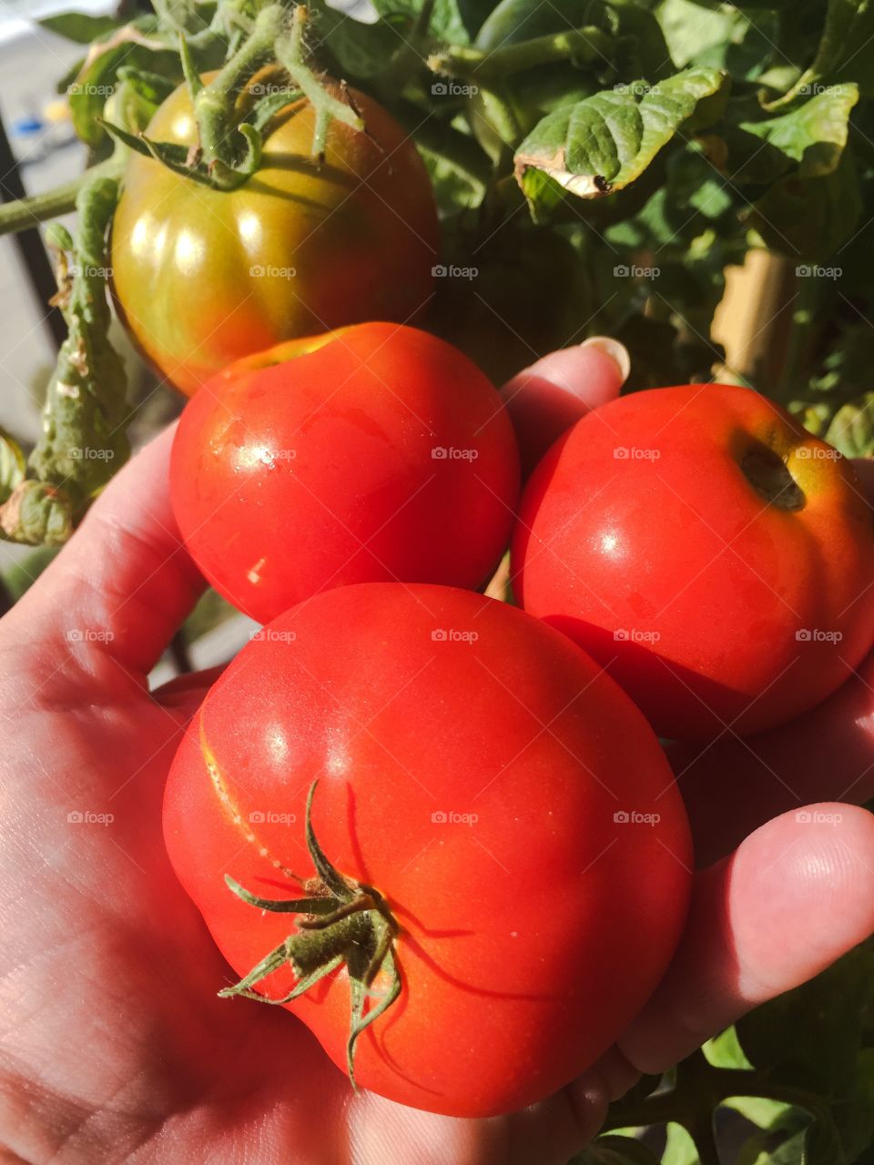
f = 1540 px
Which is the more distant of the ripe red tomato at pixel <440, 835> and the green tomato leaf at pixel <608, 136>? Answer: the green tomato leaf
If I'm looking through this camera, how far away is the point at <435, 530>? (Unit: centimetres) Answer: 24.2 centimetres
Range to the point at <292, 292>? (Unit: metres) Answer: 0.256 metres
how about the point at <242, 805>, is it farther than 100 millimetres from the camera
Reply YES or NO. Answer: YES
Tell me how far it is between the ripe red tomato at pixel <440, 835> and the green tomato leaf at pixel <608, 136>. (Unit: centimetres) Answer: 11.0 centimetres
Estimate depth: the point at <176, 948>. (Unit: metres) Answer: 0.241 metres
